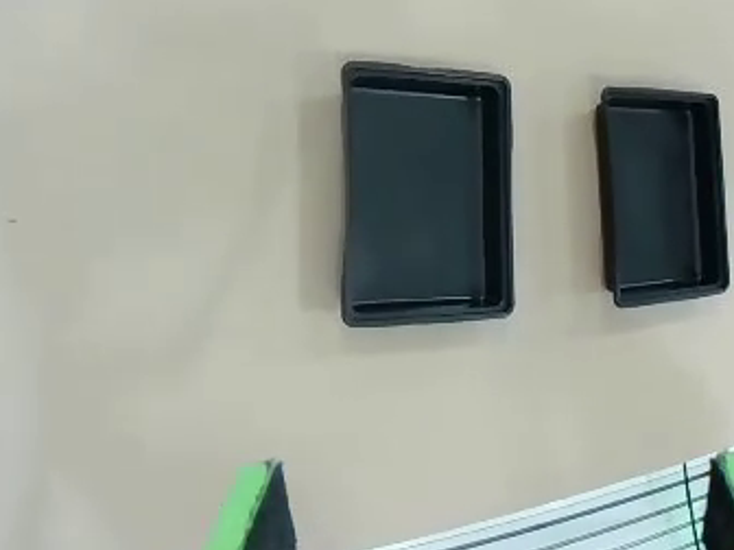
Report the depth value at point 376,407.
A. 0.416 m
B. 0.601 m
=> B.
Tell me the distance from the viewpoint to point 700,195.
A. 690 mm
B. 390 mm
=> A.
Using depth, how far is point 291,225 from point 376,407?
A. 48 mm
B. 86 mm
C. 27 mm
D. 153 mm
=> D.
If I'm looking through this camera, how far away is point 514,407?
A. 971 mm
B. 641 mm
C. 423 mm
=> B.
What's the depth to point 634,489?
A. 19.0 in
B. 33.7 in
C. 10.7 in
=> B.
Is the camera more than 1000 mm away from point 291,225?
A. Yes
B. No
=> B.
